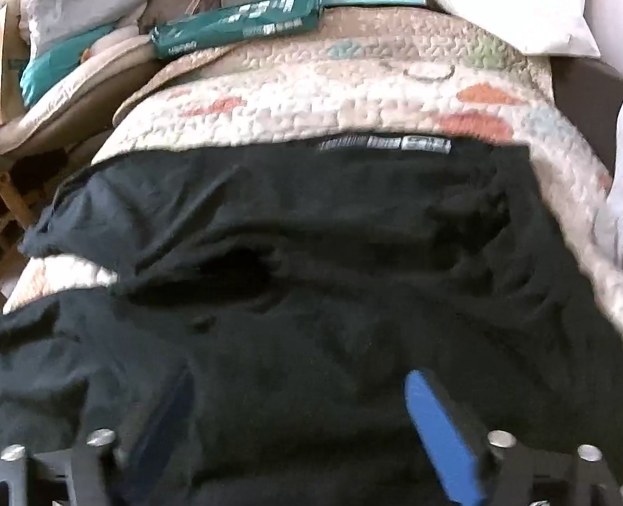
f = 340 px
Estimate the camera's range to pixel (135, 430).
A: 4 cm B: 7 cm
B: 7 cm
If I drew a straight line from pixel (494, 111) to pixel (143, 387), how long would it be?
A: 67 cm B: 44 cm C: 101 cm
B: 44 cm
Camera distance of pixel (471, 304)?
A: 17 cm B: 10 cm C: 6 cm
A: 17 cm
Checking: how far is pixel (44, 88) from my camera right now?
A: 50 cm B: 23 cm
A: 50 cm
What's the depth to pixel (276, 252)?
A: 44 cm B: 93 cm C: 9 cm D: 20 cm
D: 20 cm
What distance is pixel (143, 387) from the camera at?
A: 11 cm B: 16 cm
B: 16 cm
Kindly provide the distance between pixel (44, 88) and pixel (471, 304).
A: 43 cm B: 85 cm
B: 85 cm
